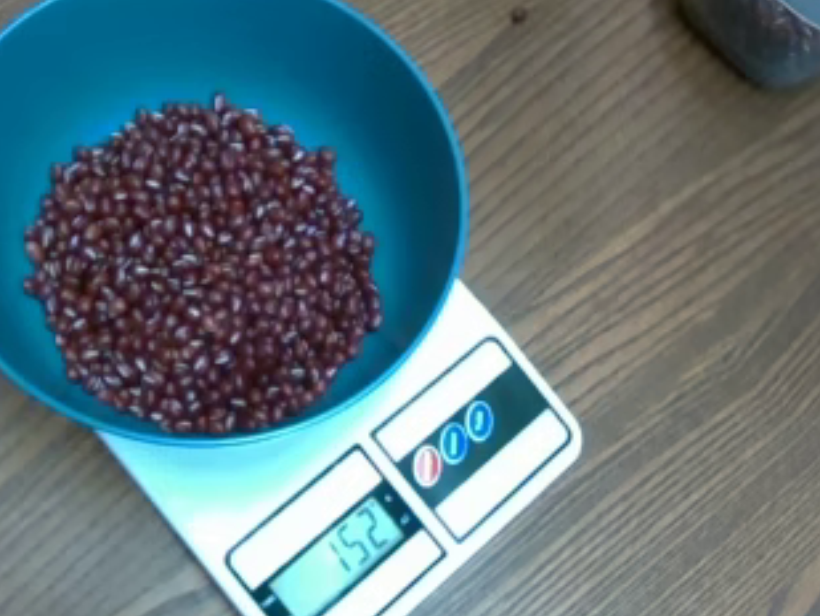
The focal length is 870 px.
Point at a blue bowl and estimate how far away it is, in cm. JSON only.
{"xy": [171, 30], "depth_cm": 31.3}
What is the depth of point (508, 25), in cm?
42.7
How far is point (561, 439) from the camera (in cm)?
35.3
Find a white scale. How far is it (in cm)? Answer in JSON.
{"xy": [330, 519], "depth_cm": 32.7}
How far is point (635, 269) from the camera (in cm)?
39.8
